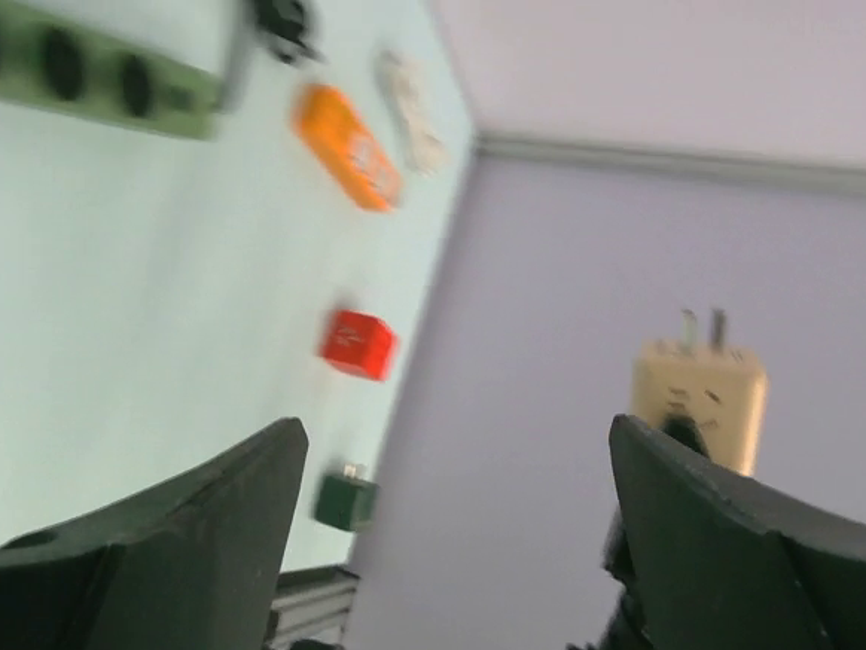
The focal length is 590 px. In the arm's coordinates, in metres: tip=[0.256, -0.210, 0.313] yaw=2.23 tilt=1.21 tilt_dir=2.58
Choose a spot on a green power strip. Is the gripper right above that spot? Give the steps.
Green power strip: pixel (45, 60)
Spot straight below the gripper: left of the image
Offset right in the image ≈ 0.118 m
Offset up in the image ≈ 0.064 m
Image right, in the arm's axes = (cos(yaw), sin(yaw)) = (cos(2.23), sin(2.23)) = (-0.612, 0.790)
Image up, in the arm's axes = (-sin(yaw), cos(yaw)) = (-0.790, -0.612)
Move = offset right × image right + offset up × image up = 0.118 × (-0.612, 0.790) + 0.064 × (-0.790, -0.612) = (-0.123, 0.054) m
Goal = tip + move = (0.256, -0.210) + (-0.123, 0.054) = (0.133, -0.156) m
Distance to move = √((-0.123)² + 0.054²) = 0.134 m
Lined up (within 0.02 m)? 0.134 ≥ 0.02, so no
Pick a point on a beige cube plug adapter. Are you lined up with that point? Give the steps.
Beige cube plug adapter: pixel (710, 383)
Spot straight below the gripper: left of the image
Offset right in the image ≈ 0.130 m
Offset up in the image ≈ -0.055 m
Image right, in the arm's axes = (cos(yaw), sin(yaw)) = (cos(2.23), sin(2.23)) = (-0.612, 0.790)
Image up, in the arm's axes = (-sin(yaw), cos(yaw)) = (-0.790, -0.612)
Move = offset right × image right + offset up × image up = 0.130 × (-0.612, 0.790) + (-0.055) × (-0.790, -0.612) = (-0.036, 0.136) m
Goal = tip + move = (0.256, -0.210) + (-0.036, 0.136) = (0.220, -0.074) m
Distance to move = √((-0.036)² + 0.136²) = 0.141 m
Lined up (within 0.02 m)? 0.141 ≥ 0.02, so no
